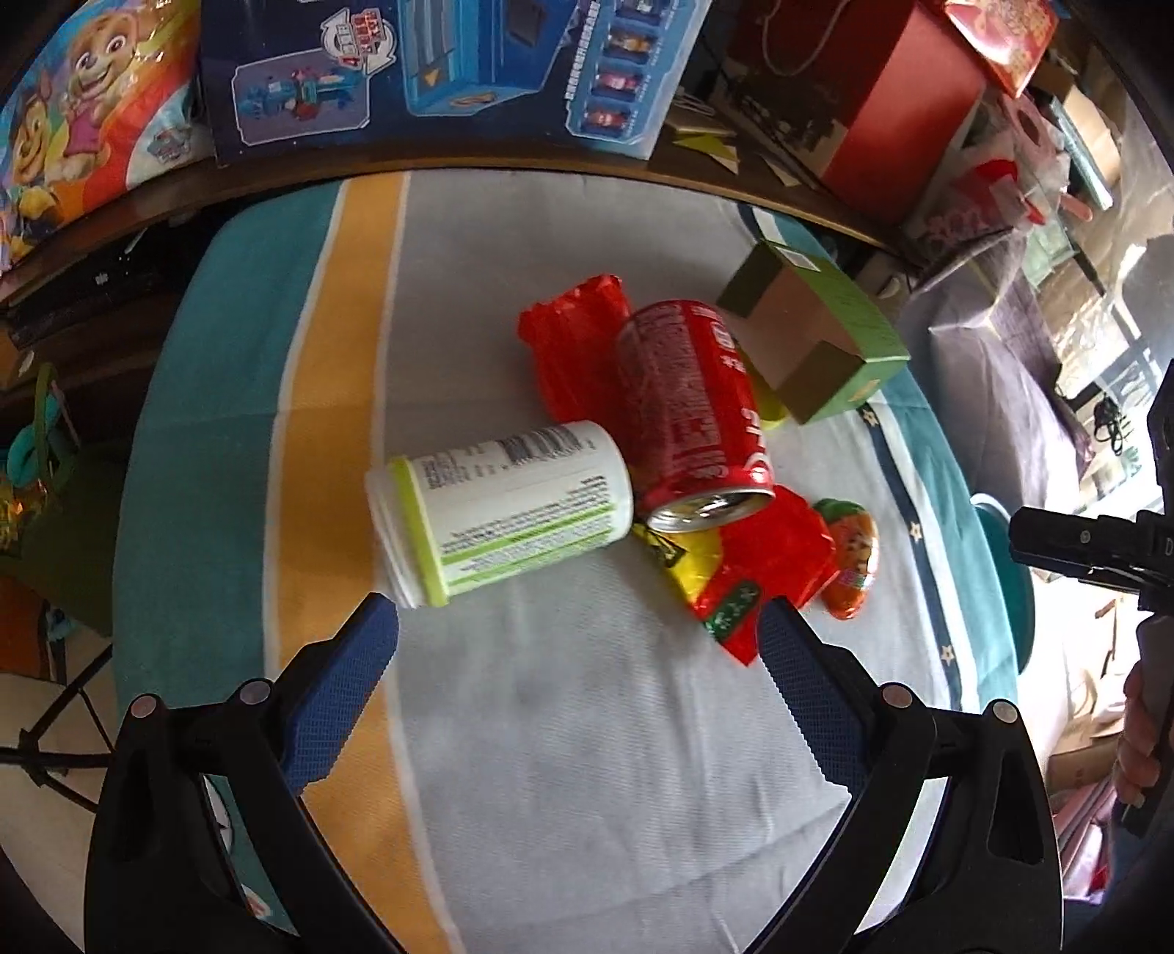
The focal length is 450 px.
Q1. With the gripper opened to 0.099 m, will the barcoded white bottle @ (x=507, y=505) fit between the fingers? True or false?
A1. true

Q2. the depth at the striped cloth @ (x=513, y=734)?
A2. The camera is separated from the striped cloth @ (x=513, y=734) by 0.154 m.

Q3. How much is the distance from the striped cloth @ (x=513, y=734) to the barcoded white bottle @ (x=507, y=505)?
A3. The barcoded white bottle @ (x=507, y=505) lies at a distance from the striped cloth @ (x=513, y=734) of about 0.091 m.

